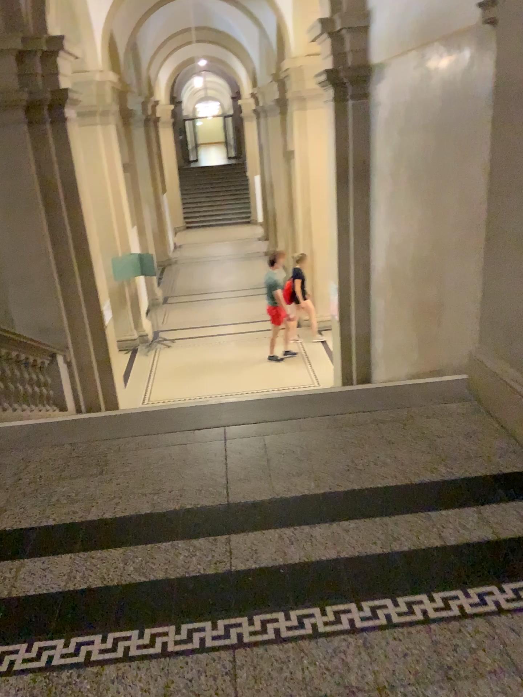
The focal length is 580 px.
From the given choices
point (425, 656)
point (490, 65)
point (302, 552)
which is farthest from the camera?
point (490, 65)

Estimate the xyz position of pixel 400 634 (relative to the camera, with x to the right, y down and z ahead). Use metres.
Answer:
(0.43, 0.91, 1.79)

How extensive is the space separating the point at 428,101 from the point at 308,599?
11.8ft

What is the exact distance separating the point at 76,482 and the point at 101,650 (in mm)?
1036

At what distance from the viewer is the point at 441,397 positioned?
326cm

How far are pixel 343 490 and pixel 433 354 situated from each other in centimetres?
252

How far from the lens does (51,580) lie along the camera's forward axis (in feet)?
7.03

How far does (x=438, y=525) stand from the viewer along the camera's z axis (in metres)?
2.26

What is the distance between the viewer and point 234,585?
2.04 meters

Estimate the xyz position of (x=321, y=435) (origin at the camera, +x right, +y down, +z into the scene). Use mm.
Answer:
(315, 489, 2990)

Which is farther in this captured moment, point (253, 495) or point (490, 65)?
point (490, 65)

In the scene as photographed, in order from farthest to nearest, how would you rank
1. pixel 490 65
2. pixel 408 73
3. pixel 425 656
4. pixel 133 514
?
pixel 408 73 → pixel 490 65 → pixel 133 514 → pixel 425 656

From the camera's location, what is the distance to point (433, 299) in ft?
15.2

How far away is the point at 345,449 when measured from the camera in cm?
285

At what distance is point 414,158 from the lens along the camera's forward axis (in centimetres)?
448

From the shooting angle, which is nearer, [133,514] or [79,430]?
[133,514]

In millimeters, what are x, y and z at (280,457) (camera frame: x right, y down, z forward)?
(99, 568, 2826)

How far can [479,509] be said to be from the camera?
2.33 meters

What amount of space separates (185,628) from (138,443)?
51.3 inches

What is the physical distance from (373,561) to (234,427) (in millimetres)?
1213

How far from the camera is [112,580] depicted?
2.12 metres

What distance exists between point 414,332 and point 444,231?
3.09ft

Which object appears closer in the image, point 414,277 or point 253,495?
point 253,495
